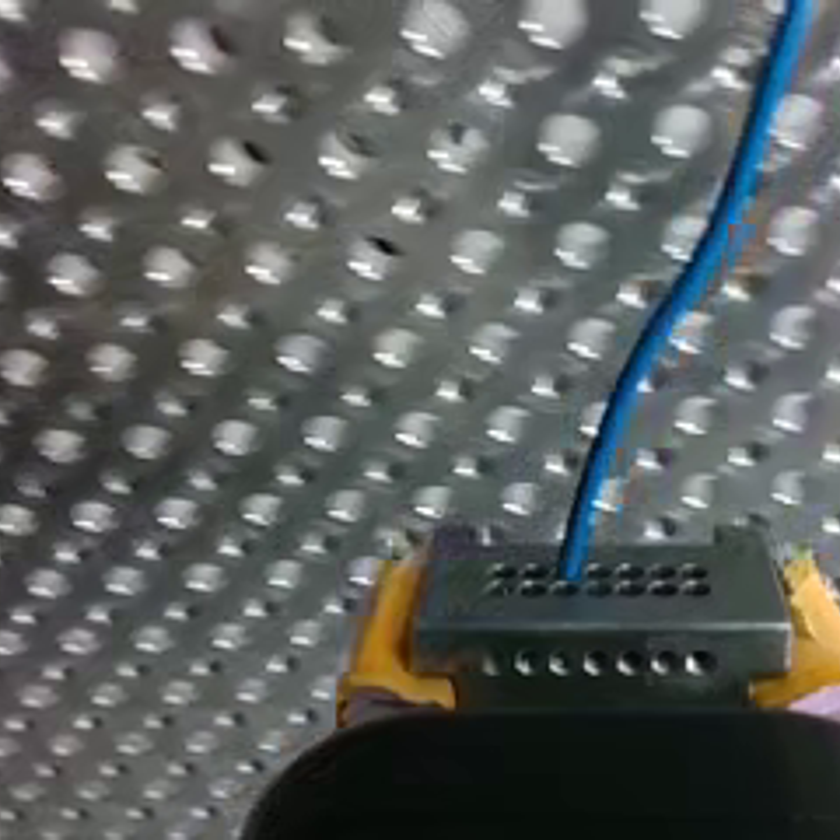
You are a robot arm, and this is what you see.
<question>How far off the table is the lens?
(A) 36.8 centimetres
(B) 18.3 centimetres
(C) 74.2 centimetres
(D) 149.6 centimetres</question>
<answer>(B) 18.3 centimetres</answer>
